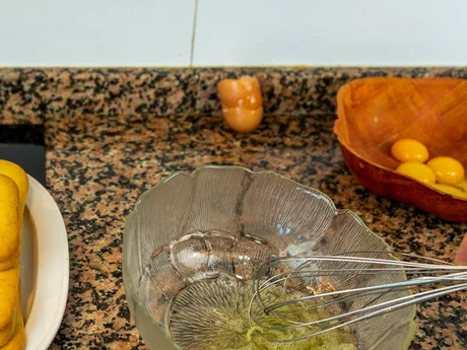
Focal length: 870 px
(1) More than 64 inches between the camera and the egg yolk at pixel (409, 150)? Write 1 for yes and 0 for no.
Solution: 0
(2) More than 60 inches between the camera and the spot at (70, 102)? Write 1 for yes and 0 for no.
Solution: 0
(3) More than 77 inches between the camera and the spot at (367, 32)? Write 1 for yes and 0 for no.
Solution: 0
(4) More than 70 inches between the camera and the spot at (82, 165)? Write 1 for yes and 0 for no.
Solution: 0
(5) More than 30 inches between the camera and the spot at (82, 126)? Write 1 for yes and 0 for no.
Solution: 1
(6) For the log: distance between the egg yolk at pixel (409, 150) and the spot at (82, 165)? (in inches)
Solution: That's roughly 15.0 inches.
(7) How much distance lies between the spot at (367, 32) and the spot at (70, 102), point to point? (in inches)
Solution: About 15.5 inches, straight-line.
